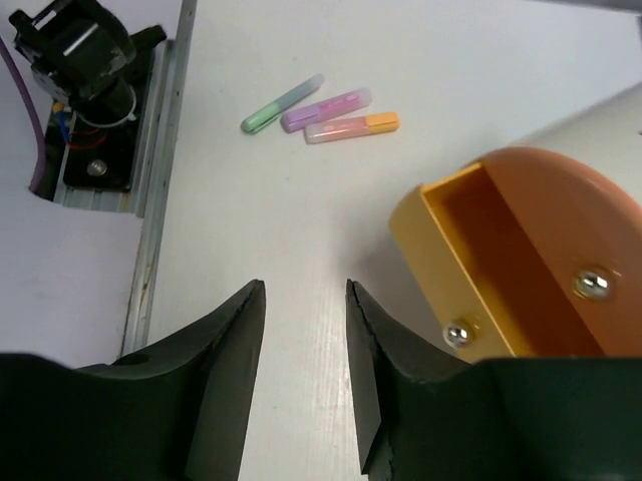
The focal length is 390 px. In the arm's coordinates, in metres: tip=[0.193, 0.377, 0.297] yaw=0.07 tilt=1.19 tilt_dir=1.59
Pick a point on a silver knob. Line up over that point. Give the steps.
Silver knob: at (592, 285)
Where the gripper would land: (279, 340)
Gap right in the image: about 0.184 m
Gap up in the image: about 0.021 m
Image right, in the arm's axes = (cos(yaw), sin(yaw)) = (cos(0.07), sin(0.07)) = (0.998, 0.070)
Image up, in the arm's axes = (-sin(yaw), cos(yaw)) = (-0.070, 0.998)
Move = gap right * image right + gap up * image up = 0.184 * (0.998, 0.070) + 0.021 * (-0.070, 0.998) = (0.182, 0.034) m
Target = tip + move = (0.193, 0.377) + (0.182, 0.034) = (0.375, 0.411) m
Distance to move = sqrt(0.182^2 + 0.034^2) = 0.185 m
Already lined up (within 0.02 m)? 0.185 >= 0.02, so no
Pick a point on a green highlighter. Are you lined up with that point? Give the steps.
Green highlighter: at (266, 115)
Where the gripper would land: (279, 340)
Gap right in the image: about -0.028 m
Gap up in the image: about 0.258 m
Image right, in the arm's axes = (cos(yaw), sin(yaw)) = (cos(0.07), sin(0.07)) = (0.998, 0.070)
Image up, in the arm's axes = (-sin(yaw), cos(yaw)) = (-0.070, 0.998)
Move = gap right * image right + gap up * image up = -0.028 * (0.998, 0.070) + 0.258 * (-0.070, 0.998) = (-0.046, 0.256) m
Target = tip + move = (0.193, 0.377) + (-0.046, 0.256) = (0.147, 0.633) m
Distance to move = sqrt((-0.046)^2 + 0.256^2) = 0.260 m
Lined up (within 0.02 m)? 0.260 >= 0.02, so no
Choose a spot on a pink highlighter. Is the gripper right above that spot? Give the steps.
Pink highlighter: at (333, 107)
Where the gripper would land: (279, 340)
Gap right in the image: about 0.054 m
Gap up in the image: about 0.279 m
Image right, in the arm's axes = (cos(yaw), sin(yaw)) = (cos(0.07), sin(0.07)) = (0.998, 0.070)
Image up, in the arm's axes = (-sin(yaw), cos(yaw)) = (-0.070, 0.998)
Move = gap right * image right + gap up * image up = 0.054 * (0.998, 0.070) + 0.279 * (-0.070, 0.998) = (0.034, 0.282) m
Target = tip + move = (0.193, 0.377) + (0.034, 0.282) = (0.227, 0.659) m
Distance to move = sqrt(0.034^2 + 0.282^2) = 0.284 m
Lined up (within 0.02 m)? 0.284 >= 0.02, so no
